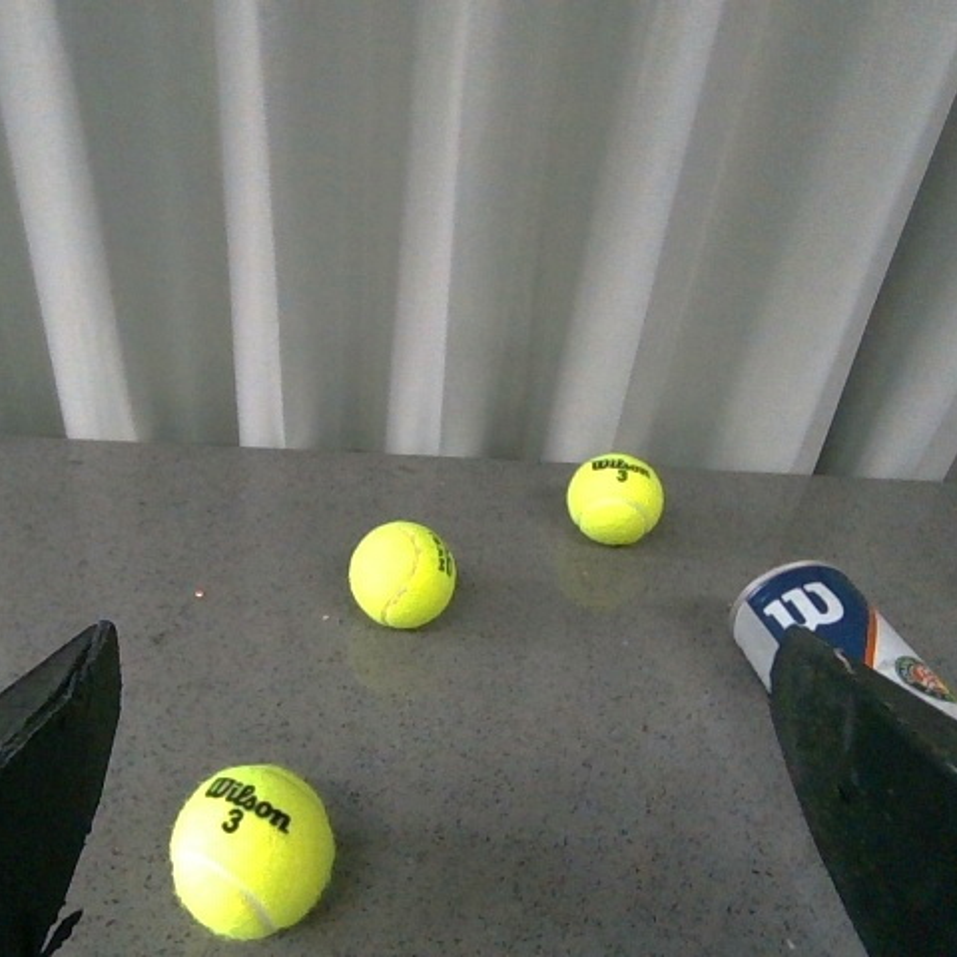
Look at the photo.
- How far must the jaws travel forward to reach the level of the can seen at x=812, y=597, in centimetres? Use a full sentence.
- The forward distance from the fingertips along the gripper's pointing direction to the can seen at x=812, y=597 is 26.1 centimetres.
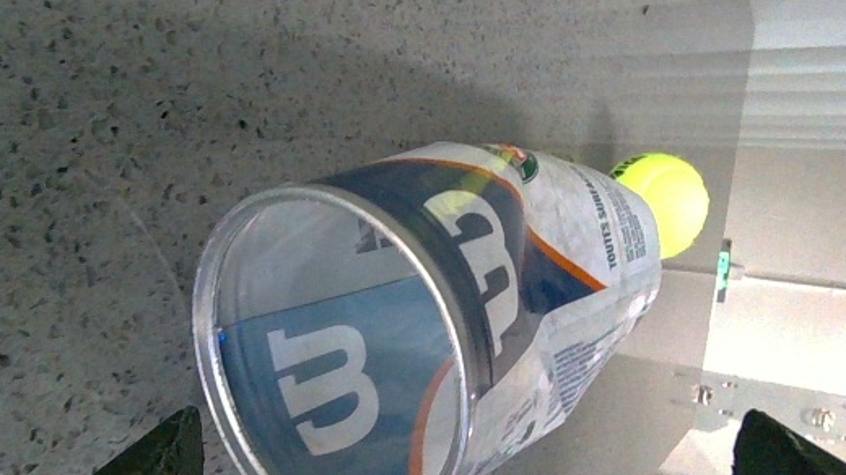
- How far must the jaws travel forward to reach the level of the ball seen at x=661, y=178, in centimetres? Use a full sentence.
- The forward distance from the fingertips along the gripper's pointing direction to the ball seen at x=661, y=178 is 29.6 centimetres.
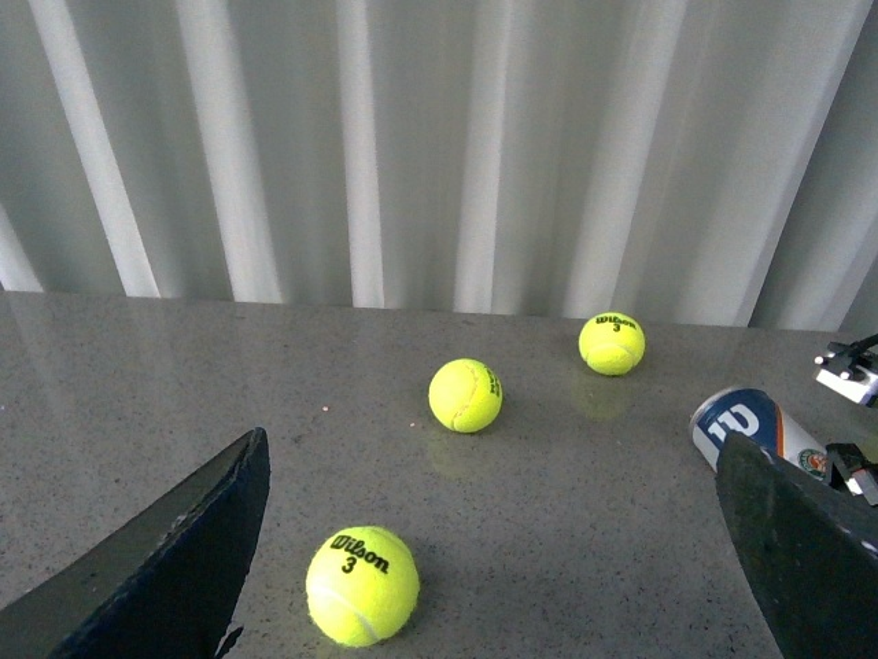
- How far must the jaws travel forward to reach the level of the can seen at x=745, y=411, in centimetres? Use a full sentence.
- The forward distance from the fingertips along the gripper's pointing direction to the can seen at x=745, y=411 is 25.8 centimetres.
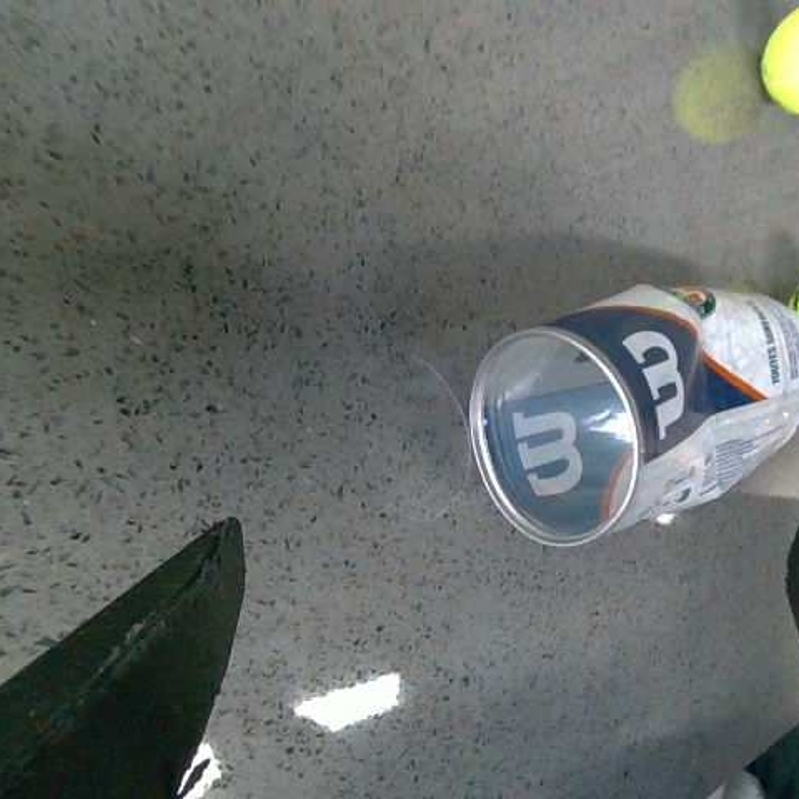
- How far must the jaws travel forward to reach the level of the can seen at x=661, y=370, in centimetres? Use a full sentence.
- The forward distance from the fingertips along the gripper's pointing direction to the can seen at x=661, y=370 is 12.6 centimetres.
